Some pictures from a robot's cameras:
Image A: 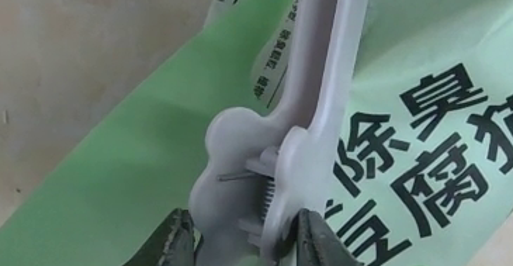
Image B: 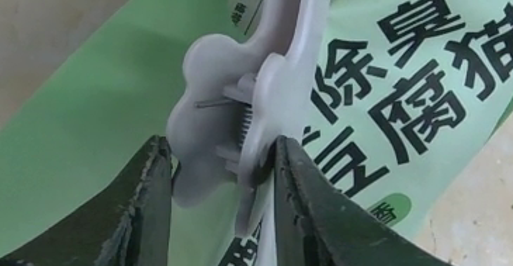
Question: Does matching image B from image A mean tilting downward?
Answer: yes

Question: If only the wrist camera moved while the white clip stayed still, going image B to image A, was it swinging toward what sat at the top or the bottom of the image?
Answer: the top

